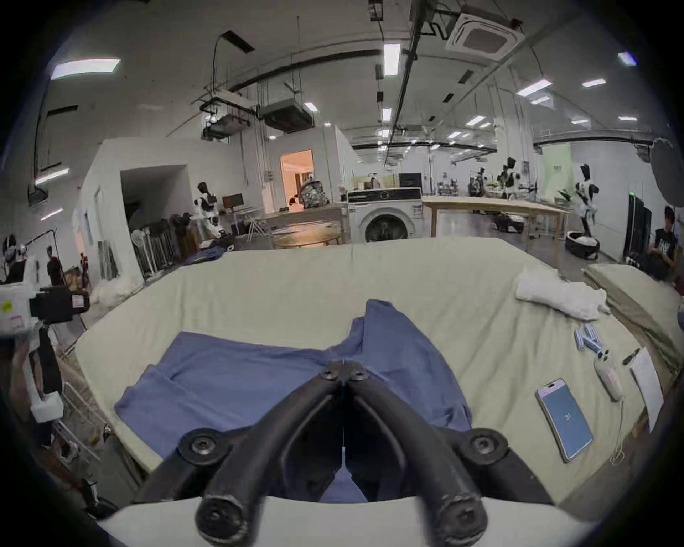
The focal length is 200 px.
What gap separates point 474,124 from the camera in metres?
5.17

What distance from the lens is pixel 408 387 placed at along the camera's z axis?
272mm

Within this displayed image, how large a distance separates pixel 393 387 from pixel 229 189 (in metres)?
6.65

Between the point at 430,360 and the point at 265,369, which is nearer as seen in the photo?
the point at 430,360

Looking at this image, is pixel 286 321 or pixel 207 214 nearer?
pixel 286 321

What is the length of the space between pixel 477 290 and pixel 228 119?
646.9 cm

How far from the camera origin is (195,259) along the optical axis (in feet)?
3.56

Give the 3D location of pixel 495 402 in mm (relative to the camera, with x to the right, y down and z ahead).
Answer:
(236, 199, 210)

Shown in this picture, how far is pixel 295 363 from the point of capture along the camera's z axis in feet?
1.18

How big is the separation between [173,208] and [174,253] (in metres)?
1.32

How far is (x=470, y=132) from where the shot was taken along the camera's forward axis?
549.8 centimetres

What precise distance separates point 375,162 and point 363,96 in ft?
9.75

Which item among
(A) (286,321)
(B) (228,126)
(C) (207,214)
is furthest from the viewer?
(B) (228,126)

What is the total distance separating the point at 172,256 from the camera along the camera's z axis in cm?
398.5

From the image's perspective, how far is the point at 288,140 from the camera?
223.45 inches

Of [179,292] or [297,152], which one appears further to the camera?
[297,152]

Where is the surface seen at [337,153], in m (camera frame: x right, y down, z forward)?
(-0.128, -3.814, 5.693)

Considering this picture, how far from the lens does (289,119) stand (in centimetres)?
448.6

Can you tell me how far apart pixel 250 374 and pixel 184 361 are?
198 mm

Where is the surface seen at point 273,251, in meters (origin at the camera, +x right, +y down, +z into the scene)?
(-0.399, -0.127, 1.133)

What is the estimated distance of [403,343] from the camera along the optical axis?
0.36 m

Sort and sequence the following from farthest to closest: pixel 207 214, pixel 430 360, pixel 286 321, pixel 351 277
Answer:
pixel 207 214, pixel 351 277, pixel 286 321, pixel 430 360

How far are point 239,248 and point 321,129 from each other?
4576 millimetres
